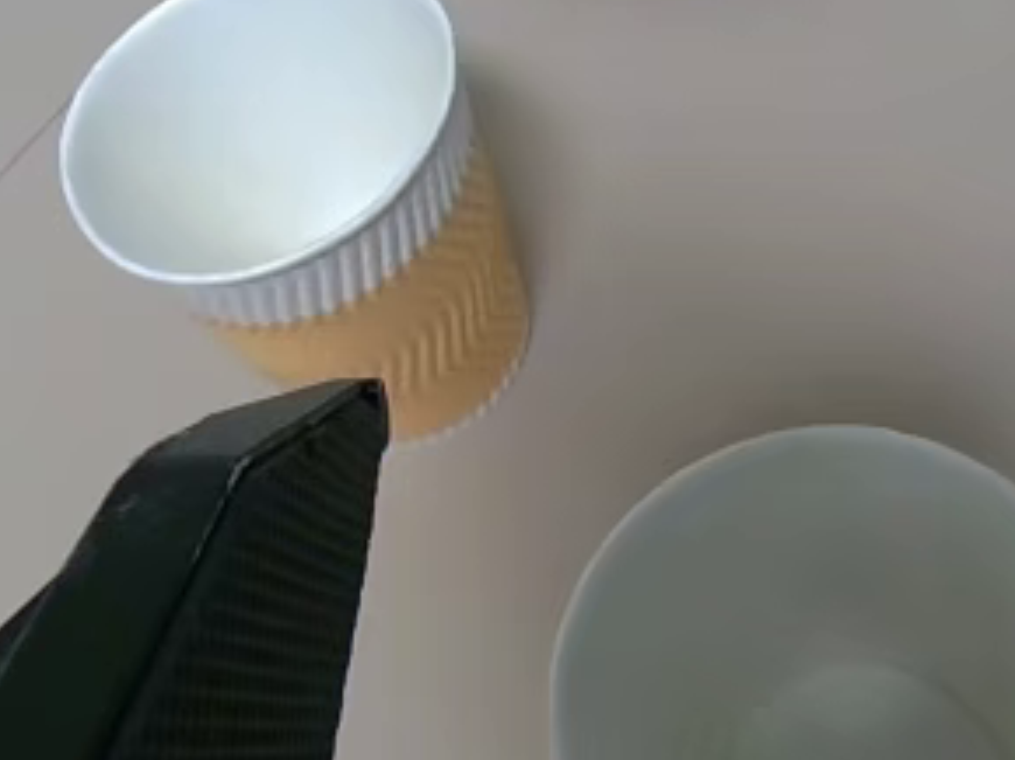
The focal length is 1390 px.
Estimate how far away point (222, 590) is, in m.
0.071
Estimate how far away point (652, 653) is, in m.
0.200
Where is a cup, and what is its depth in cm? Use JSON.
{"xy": [278, 159], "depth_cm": 27.2}
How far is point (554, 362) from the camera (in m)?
0.303
